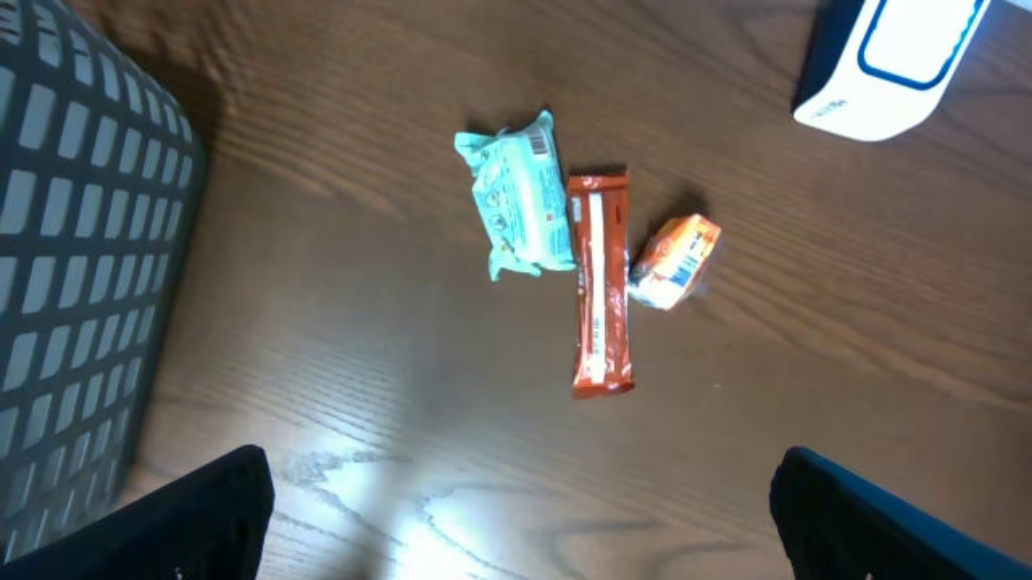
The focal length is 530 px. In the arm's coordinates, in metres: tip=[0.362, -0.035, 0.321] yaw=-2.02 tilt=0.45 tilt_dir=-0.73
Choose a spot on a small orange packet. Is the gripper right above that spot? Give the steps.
Small orange packet: at (597, 192)
Going straight down, the gripper lands at: (463, 320)
Offset right in the picture: about 0.103 m
Offset up in the picture: about 0.103 m
Picture right, in the arm's axes = (cos(yaw), sin(yaw)) = (cos(-2.02), sin(-2.02)) = (-0.434, -0.901)
Picture up, in the arm's axes = (-sin(yaw), cos(yaw)) = (0.901, -0.434)
Move = offset right * picture right + offset up * picture up = 0.103 * (-0.434, -0.901) + 0.103 * (0.901, -0.434) = (0.048, -0.138) m
Target = tip + move = (0.362, -0.035) + (0.048, -0.138) = (0.410, -0.173) m
Distance to move = sqrt(0.048^2 + (-0.138)^2) = 0.146 m
Lined up (within 0.02 m)? 0.146 >= 0.02, so no
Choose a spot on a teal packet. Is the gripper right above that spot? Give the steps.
Teal packet: at (510, 158)
Going straight down, the gripper lands at: (463, 320)
Offset right in the picture: about 0.033 m
Offset up in the picture: about 0.123 m
Picture right, in the arm's axes = (cos(yaw), sin(yaw)) = (cos(-2.02), sin(-2.02)) = (-0.434, -0.901)
Picture up, in the arm's axes = (-sin(yaw), cos(yaw)) = (0.901, -0.434)
Move = offset right * picture right + offset up * picture up = 0.033 * (-0.434, -0.901) + 0.123 * (0.901, -0.434) = (0.097, -0.083) m
Target = tip + move = (0.362, -0.035) + (0.097, -0.083) = (0.459, -0.118) m
Distance to move = sqrt(0.097^2 + (-0.083)^2) = 0.128 m
Lined up (within 0.02 m)? 0.128 >= 0.02, so no
